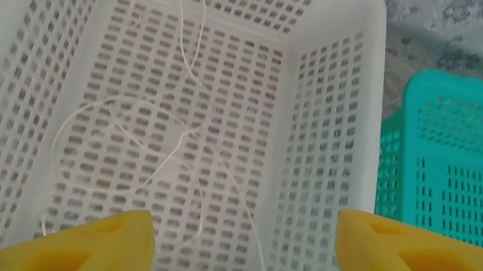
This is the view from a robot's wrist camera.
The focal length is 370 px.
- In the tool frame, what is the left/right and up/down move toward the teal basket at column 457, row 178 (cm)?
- 24.1 cm right, 19.3 cm down.
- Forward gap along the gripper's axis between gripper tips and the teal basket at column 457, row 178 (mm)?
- Approx. 263 mm.
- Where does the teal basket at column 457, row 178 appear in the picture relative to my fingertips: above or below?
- Above.
